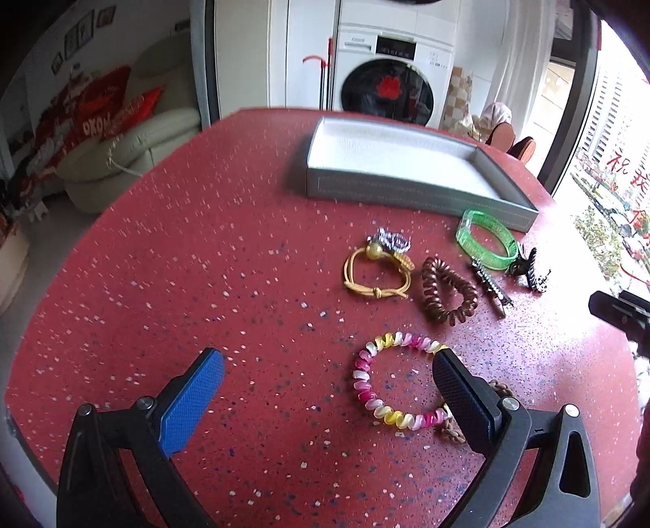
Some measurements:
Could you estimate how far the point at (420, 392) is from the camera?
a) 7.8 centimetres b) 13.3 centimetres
b
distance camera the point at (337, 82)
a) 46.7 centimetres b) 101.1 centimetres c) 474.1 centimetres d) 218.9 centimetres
b
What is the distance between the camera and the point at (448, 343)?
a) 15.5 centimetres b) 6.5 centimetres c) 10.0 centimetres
a
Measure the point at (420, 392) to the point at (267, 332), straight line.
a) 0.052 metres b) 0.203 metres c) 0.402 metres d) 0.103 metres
d
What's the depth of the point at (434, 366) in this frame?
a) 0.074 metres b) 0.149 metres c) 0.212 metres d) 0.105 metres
d
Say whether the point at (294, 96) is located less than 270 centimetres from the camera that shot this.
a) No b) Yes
b
